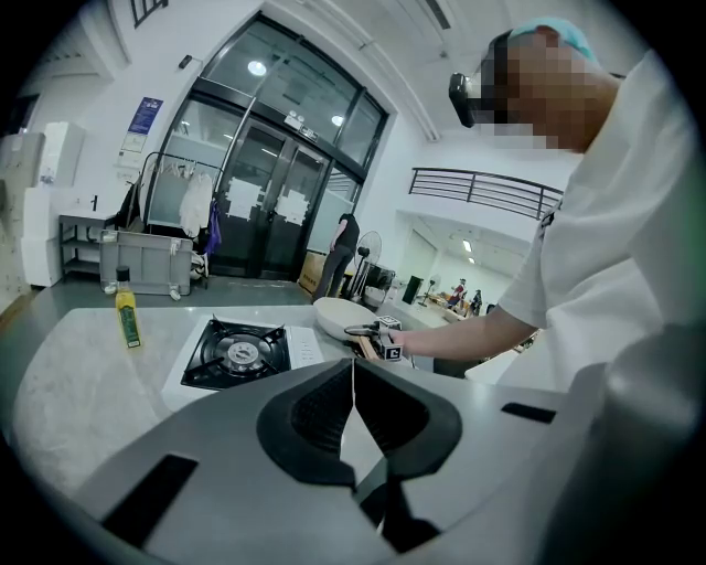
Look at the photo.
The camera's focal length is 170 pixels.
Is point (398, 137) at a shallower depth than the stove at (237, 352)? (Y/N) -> N
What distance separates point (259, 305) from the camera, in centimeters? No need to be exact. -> I'd say 202 cm.
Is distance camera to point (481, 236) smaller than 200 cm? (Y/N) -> N
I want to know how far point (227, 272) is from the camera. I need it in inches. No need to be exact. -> Somewhere near 90 in.
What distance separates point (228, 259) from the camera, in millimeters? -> Roughly 2235 mm.
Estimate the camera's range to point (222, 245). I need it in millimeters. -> Roughly 2088 mm from the viewpoint.
